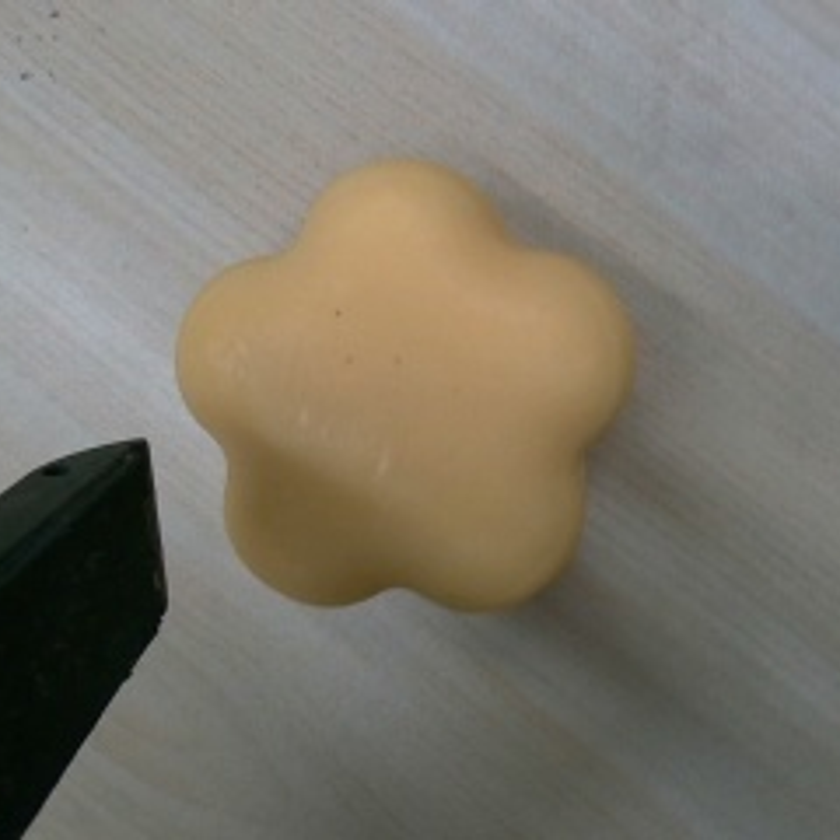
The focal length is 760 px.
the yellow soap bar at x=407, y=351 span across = 60 mm
